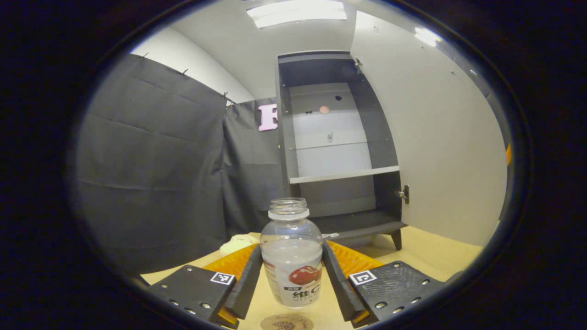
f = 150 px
Q1. checking depth order, the spot at [258, 57] or the dark cabinet @ [340, 173] nearer the camera?
A1. The dark cabinet @ [340, 173]

Q2. I'm wondering how far the spot at [180, 211] is from the dark cabinet @ [340, 173]. Roughly is fine.
A2. 0.95 m

Q3. What's the 3D distance the spot at [258, 57] to the spot at [384, 255]? Roughly is fine.
A3. 2.84 m

